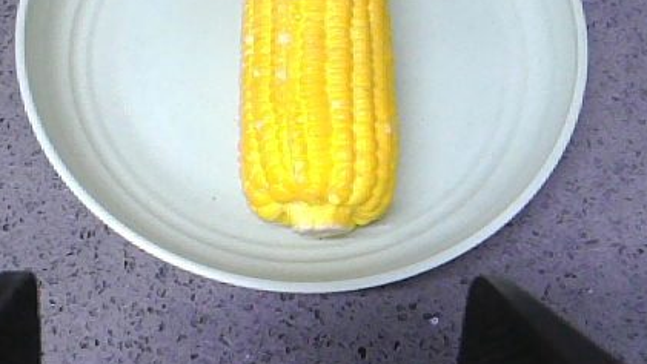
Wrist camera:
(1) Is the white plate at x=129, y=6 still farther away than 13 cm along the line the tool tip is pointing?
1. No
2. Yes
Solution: 2
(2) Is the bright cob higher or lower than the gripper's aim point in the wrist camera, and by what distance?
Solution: 0.8 cm up
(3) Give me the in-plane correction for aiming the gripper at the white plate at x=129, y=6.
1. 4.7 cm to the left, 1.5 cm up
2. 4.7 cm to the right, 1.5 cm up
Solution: 1
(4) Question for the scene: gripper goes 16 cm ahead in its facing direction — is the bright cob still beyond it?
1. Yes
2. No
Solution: 2
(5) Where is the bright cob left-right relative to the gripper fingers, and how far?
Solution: 1.9 cm to the right
